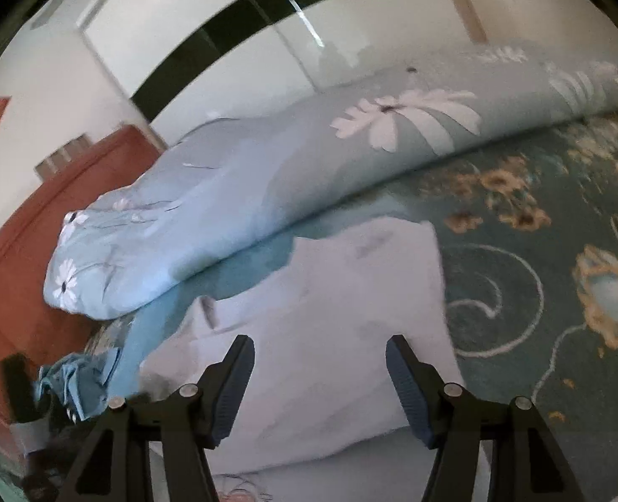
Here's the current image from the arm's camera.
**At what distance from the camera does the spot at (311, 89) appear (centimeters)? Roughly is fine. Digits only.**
126

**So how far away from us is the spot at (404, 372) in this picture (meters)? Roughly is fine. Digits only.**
0.09

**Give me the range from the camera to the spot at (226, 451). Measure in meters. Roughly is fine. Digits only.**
0.14

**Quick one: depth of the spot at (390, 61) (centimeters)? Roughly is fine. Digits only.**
108

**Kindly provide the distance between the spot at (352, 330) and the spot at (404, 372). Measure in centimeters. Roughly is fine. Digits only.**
7

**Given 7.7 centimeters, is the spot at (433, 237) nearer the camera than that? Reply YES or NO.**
NO.

